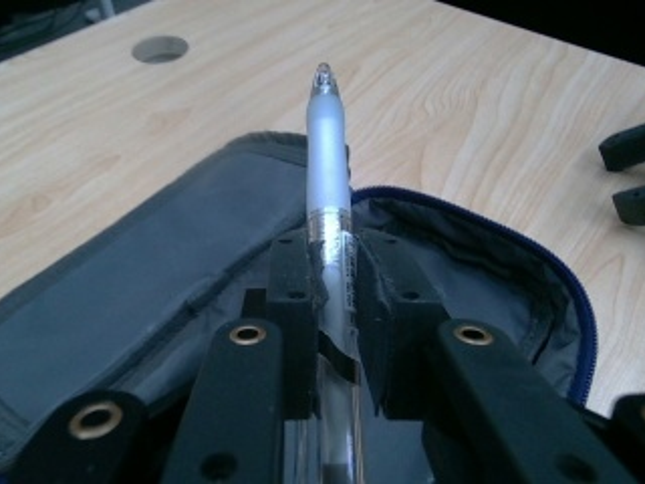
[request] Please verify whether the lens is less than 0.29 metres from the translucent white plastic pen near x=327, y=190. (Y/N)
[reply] Y
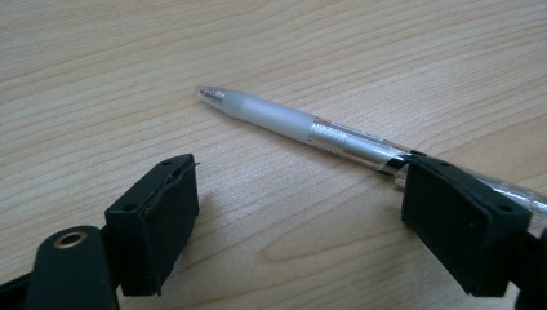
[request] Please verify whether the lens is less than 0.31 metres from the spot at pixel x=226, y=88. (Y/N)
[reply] Y
